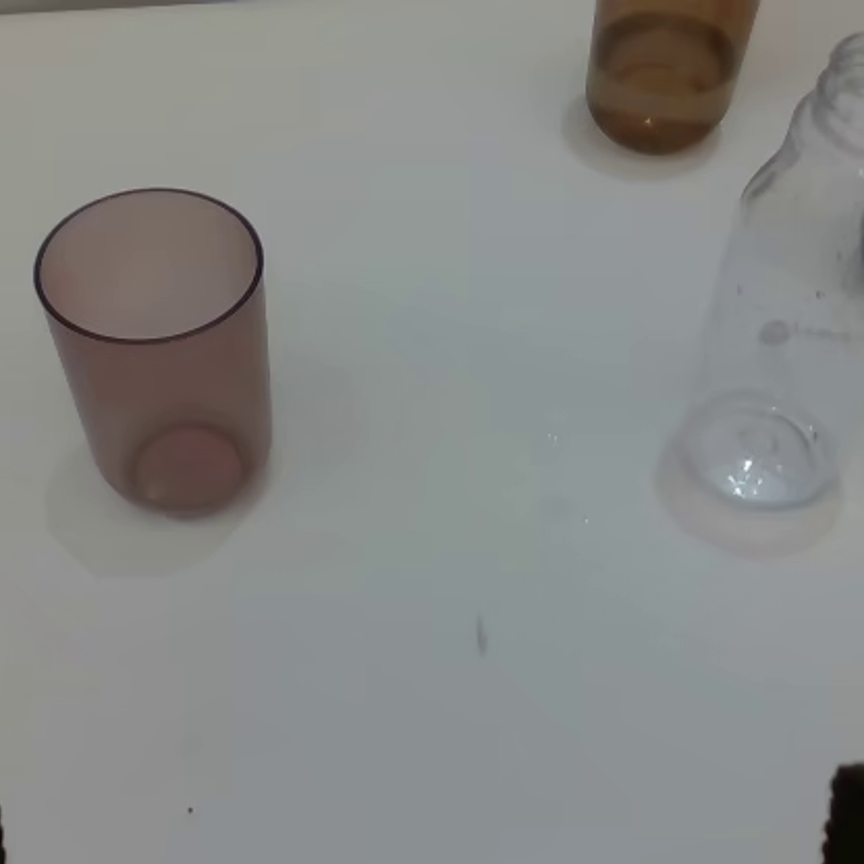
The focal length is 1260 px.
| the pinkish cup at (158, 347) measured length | 11.4 cm |
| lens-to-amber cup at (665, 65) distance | 55.0 cm |
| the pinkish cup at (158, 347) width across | 6.6 cm |
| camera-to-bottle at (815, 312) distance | 41.3 cm |
